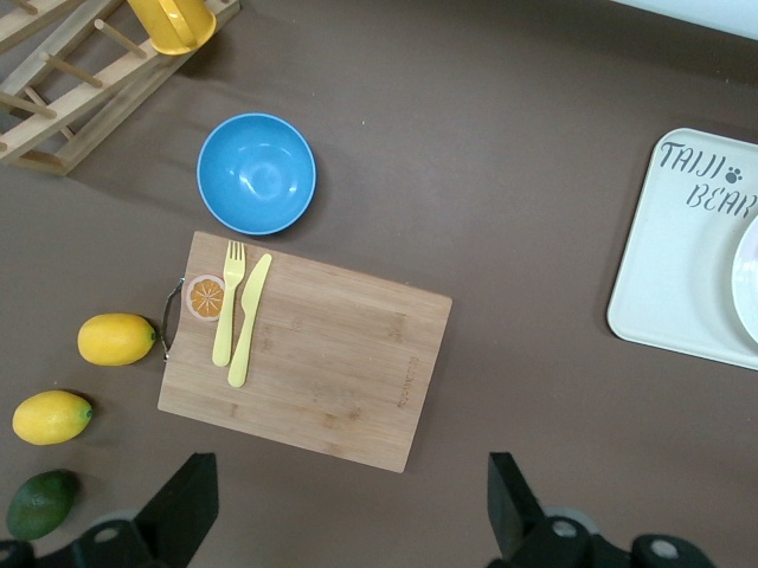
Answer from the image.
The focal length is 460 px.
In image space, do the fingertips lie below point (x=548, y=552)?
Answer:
No.
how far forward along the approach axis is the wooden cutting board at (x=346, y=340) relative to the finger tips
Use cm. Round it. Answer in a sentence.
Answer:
Projected onto the approach axis, the distance from the fingertips to the wooden cutting board at (x=346, y=340) comes to 41 cm.
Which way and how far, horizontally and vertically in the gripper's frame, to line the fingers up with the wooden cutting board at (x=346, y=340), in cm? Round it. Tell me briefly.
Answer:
You'd move 4 cm to the left and 4 cm down.
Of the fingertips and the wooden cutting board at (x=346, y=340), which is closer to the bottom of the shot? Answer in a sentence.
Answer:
The fingertips are closer to the bottom edge than the wooden cutting board at (x=346, y=340).
